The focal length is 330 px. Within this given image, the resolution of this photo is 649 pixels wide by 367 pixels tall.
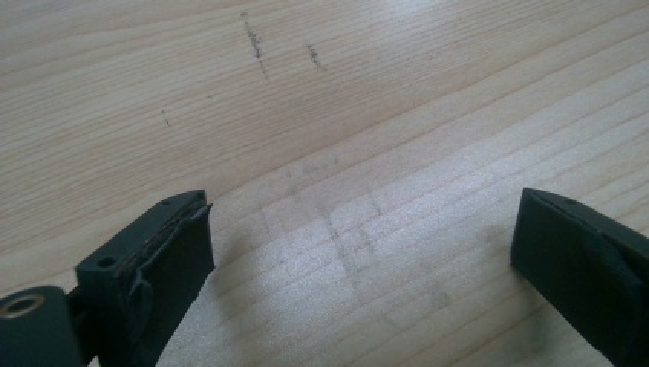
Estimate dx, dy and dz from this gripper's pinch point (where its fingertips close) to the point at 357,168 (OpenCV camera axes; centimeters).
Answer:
(0.1, -1.2, 0.0)

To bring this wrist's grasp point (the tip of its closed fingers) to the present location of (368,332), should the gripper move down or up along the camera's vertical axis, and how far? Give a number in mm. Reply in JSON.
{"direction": "down", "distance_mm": 35}

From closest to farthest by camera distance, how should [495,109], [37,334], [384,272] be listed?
1. [37,334]
2. [384,272]
3. [495,109]

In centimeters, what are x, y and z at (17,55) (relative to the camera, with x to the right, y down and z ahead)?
(-14.1, -5.9, 15.2)

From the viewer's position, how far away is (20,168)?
126 mm

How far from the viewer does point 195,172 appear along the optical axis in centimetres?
11.9

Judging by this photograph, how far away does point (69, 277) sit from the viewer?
10.7cm

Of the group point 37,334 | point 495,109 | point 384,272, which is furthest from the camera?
point 495,109

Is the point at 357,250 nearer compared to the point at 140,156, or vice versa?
the point at 357,250

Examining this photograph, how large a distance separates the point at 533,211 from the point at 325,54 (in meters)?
0.10

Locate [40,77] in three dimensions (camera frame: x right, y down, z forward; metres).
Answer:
(-0.125, -0.047, 0.145)

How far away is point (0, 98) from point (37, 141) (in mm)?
33

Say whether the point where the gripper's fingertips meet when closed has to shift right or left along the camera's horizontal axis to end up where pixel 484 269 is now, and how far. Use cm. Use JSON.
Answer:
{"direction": "right", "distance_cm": 3.8}

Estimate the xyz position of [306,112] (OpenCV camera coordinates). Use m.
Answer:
(-0.007, -0.027, 0.125)

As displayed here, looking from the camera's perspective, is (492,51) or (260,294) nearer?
(260,294)

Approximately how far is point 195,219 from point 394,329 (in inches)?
2.42

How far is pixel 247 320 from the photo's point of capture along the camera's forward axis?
0.10 meters

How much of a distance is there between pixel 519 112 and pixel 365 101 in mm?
56

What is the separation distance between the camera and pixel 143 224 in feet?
0.23

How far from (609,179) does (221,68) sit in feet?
0.48

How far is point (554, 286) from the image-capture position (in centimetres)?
7.3

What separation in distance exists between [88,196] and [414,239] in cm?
11.5

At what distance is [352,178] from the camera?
0.370ft

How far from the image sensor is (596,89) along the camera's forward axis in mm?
120

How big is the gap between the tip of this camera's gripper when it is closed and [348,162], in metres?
0.01

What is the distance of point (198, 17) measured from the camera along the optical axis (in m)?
0.15

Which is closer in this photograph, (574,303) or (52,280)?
(574,303)
